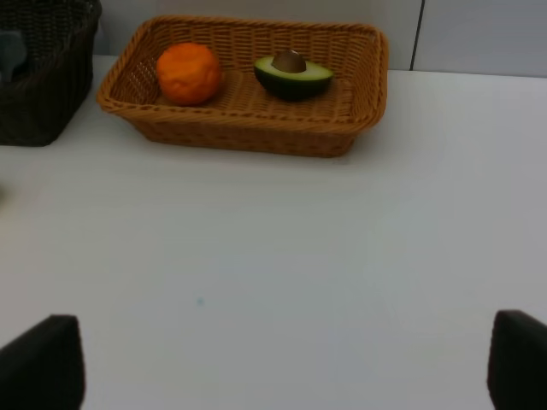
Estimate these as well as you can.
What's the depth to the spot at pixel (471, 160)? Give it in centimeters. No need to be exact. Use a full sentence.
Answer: The camera is separated from the spot at pixel (471, 160) by 54 cm.
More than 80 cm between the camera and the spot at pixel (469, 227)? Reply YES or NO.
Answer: NO
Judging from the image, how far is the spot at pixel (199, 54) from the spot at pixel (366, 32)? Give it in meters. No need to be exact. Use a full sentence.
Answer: From the spot at pixel (199, 54) to the spot at pixel (366, 32) it is 0.20 m.
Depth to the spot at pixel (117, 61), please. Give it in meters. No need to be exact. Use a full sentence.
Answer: The spot at pixel (117, 61) appears at a camera distance of 0.57 m.
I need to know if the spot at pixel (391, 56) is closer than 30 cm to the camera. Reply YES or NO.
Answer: NO
